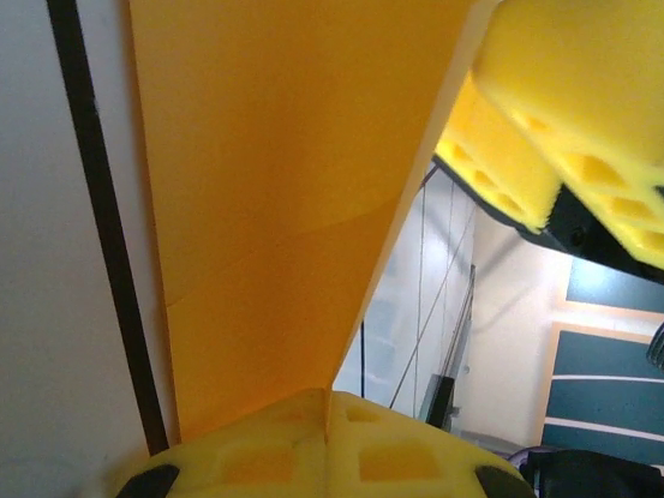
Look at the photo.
<question>How far away from the viewer does the spot at <464, 474> sit?
a) 24.0cm
b) 12.3cm
c) 46.7cm
d) 6.4cm</question>
<answer>d</answer>
<question>Estimate how far from the lens the spot at <590, 486> is.
a) 31.2cm
b) 46.8cm</question>
<answer>a</answer>
<question>Compare the depth of the spot at <609, 433> and the spot at <269, 64>; which is closer to the camera?
a) the spot at <269, 64>
b) the spot at <609, 433></question>
<answer>a</answer>
<question>distance camera the spot at <279, 91>
a) 7.6cm
b) 5.3cm</question>
<answer>a</answer>
<question>Please report the distance between the lens and the spot at <491, 40>.
a) 8.1cm
b) 5.0cm</question>
<answer>a</answer>
<question>How far is the spot at <491, 40> located from the spot at <464, 474>?
a) 3.7cm
b) 2.0cm
c) 6.8cm</question>
<answer>c</answer>
